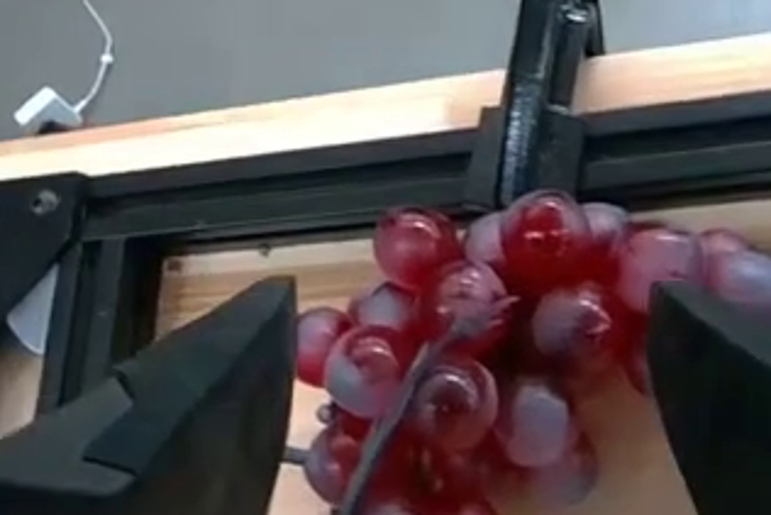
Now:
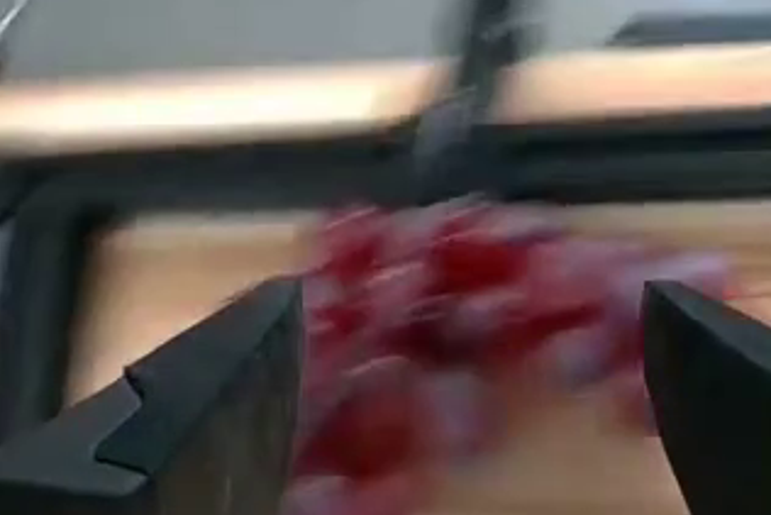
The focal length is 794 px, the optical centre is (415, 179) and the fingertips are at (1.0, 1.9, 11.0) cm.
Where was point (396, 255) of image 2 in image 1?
[463, 260]
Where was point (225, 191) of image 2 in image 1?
[292, 212]
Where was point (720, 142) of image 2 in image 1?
out of view
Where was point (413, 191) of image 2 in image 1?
[479, 196]
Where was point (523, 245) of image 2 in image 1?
[603, 243]
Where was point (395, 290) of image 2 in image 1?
[464, 298]
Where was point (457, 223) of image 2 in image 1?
[526, 223]
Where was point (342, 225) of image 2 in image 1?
[403, 232]
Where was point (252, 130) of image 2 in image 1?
[314, 149]
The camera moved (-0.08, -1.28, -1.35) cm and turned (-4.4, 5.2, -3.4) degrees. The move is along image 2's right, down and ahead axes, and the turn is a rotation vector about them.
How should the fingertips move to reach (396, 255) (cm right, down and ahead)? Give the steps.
Match in image 1: (463, 260)
Lens distortion: small
Without the rotation = (463, 260) rotated by (4.4, -5.2, 3.4) degrees = (388, 199)
Disparity in y = 199 - 255 = -56 px
Pixels from centre = 199 - 179 = 20 px
Depth = (focal length * move down - pixels from centre * move ahead) / disparity = (794 * (-1.28) - 20 * (-1.35)) / (-56) = (-1016.32 - (-27)) / (-56) = -989.32 / (-56) = 17.7 cm
Right of the camera = (x - centre x) * depth / focal length = (396 - 415) * 17.7 / 794 = -0.4 cm
Down from the camera = (y - centre y) * depth / focal length = (255 - 179) * 17.7 / 794 = 1.7 cm
From the fingertips = (right, down, depth) - fingertips = (-0.4, 1.7, 17.7) - (1.0, 1.9, 11.0) = (-1.4, -0.2, 6.7) cm
Between the fingers? no
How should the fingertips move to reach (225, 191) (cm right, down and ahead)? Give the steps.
Match in image 1: (292, 212)
Lens distortion: small
Without the rotation = (292, 212) rotated by (4.4, -5.2, 3.4) degrees = (217, 141)
Disparity in y = 141 - 191 = -50 px
Pixels from centre = 141 - 179 = -38 px
Depth = (focal length * move down - pixels from centre * move ahead) / disparity = (794 * (-1.28) - (-38) * (-1.35)) / (-50) = (-1016.32 - 51.3) / (-50) = -1067.62 / (-50) = 21.4 cm
Right of the camera = (x - centre x) * depth / focal length = (225 - 415) * 21.4 / 794 = -5.1 cm
Down from the camera = (y - centre y) * depth / focal length = (191 - 179) * 21.4 / 794 = 0.3 cm
From the fingertips = (right, down, depth) - fingertips = (-5.1, 0.3, 21.4) - (1.0, 1.9, 11.0) = (-6.1, -1.6, 10.4) cm
Between the fingers? no
